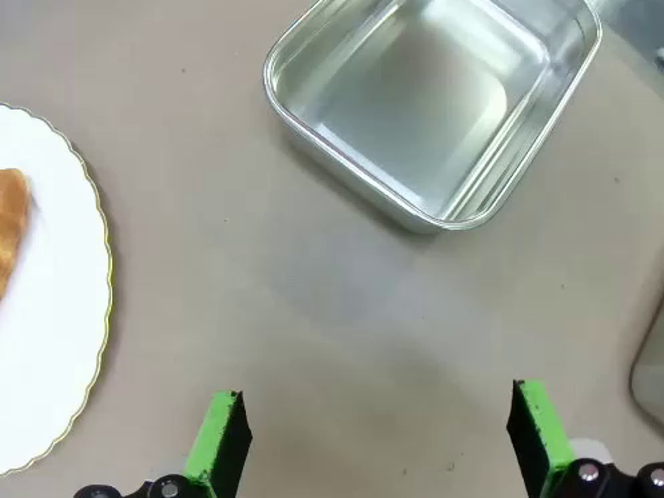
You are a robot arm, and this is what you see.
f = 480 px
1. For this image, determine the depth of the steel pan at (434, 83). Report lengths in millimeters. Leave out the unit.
269
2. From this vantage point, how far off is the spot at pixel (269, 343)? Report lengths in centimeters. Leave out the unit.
23.7
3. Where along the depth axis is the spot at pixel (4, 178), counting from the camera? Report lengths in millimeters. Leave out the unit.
218
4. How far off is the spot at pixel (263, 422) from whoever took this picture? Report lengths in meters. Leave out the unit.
0.231
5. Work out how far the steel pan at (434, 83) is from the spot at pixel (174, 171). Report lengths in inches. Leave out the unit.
6.2
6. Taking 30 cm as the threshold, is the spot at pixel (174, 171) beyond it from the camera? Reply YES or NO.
NO
